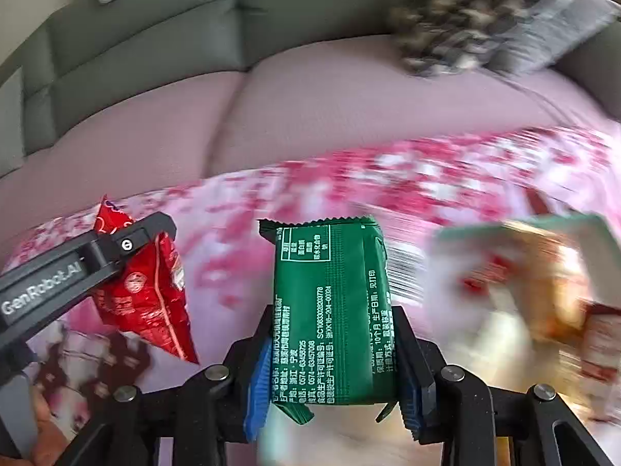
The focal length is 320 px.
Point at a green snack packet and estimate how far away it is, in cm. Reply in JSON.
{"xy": [334, 356], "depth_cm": 9.4}
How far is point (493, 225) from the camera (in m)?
0.234
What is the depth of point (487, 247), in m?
0.244
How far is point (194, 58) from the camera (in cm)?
76.1
